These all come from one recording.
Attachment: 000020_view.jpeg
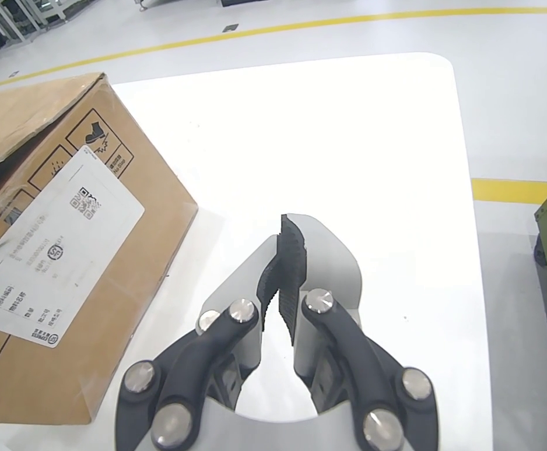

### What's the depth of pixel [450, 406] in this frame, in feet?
0.6 ft.

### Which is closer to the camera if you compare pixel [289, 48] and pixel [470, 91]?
Pixel [470, 91].

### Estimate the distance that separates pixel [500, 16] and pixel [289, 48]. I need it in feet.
4.2 ft.

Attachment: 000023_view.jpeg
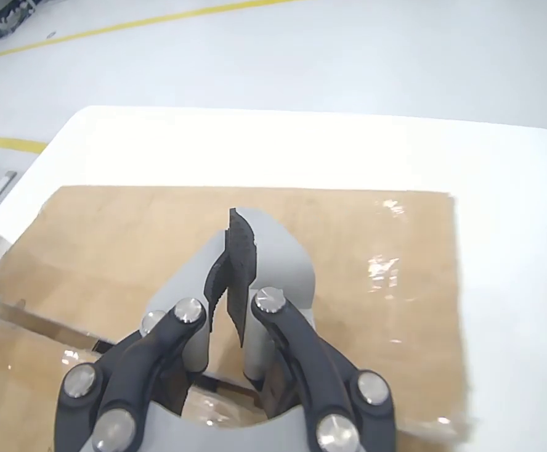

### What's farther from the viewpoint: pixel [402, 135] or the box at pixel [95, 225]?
Pixel [402, 135].

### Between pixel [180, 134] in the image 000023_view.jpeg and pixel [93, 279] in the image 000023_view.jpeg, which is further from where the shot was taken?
Pixel [180, 134] in the image 000023_view.jpeg.

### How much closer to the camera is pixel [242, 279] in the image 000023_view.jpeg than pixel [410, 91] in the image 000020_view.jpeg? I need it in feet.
0.9 ft.

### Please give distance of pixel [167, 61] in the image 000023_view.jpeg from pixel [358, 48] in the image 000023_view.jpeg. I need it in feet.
3.9 ft.

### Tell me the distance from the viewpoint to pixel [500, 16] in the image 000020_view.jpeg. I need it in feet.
5.0 ft.

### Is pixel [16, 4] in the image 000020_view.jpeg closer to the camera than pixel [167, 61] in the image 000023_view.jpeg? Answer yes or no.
No.

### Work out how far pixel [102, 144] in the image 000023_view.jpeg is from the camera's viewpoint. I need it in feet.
1.8 ft.

